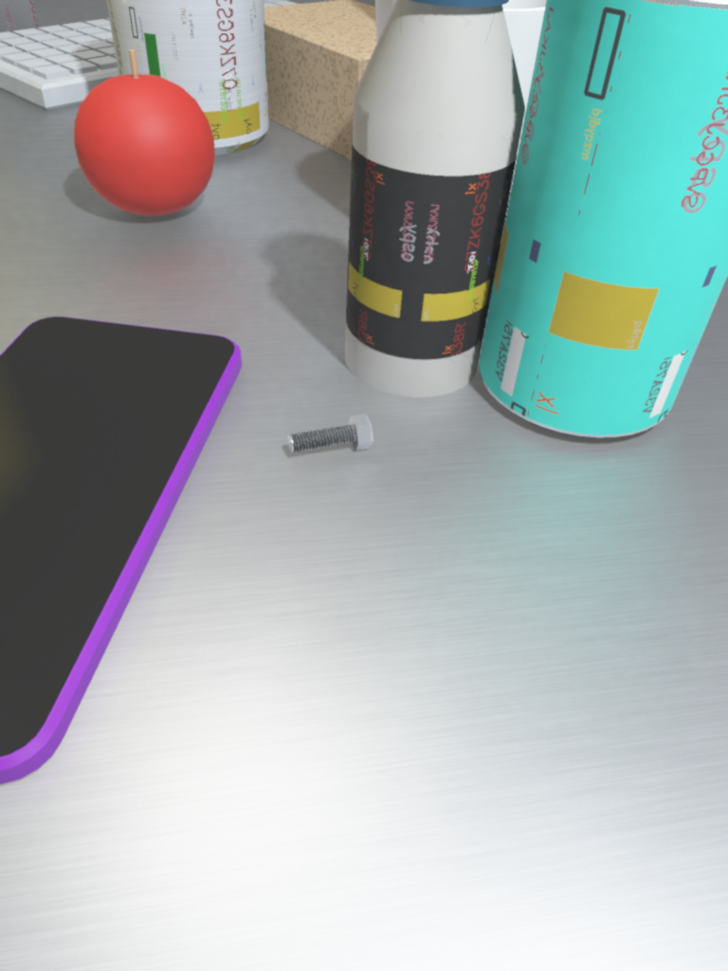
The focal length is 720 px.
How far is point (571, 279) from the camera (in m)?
0.196
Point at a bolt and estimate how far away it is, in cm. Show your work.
Pixel: (335, 436)
Edges: (288, 444), (371, 430)
Apparent size = sqrt((371 - 288)^2 + (444 - 430)^2) = 84 px
Physical size ≈ 2.5 cm
Depth = focal length * physical size / apparent size = 720 * 2.5 / 84 = 21.4 cm
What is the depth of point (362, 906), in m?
0.129
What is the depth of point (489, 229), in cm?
21.0
